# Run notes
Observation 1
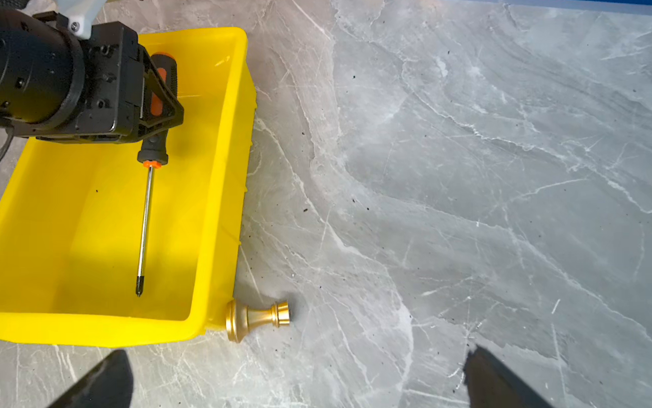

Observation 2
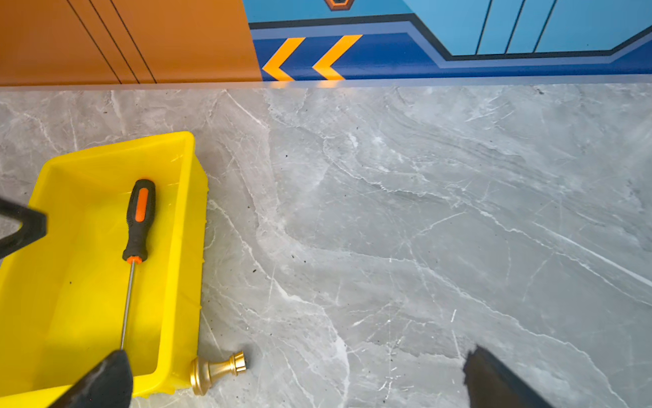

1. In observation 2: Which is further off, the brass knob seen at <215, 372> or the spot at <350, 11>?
The spot at <350, 11>
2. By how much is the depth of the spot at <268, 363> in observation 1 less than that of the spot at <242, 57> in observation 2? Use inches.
10.1 in
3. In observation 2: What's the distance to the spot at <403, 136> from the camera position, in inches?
17.2 in
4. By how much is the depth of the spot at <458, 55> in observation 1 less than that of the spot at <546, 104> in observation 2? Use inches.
3.6 in
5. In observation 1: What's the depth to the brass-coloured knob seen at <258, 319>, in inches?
10.1 in
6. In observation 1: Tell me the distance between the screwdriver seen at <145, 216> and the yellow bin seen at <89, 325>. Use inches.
3.8 in
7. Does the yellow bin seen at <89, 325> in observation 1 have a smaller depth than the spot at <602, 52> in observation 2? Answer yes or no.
Yes
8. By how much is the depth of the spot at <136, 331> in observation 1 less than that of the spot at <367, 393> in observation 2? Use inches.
4.0 in
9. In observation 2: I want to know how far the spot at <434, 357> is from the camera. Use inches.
12.2 in
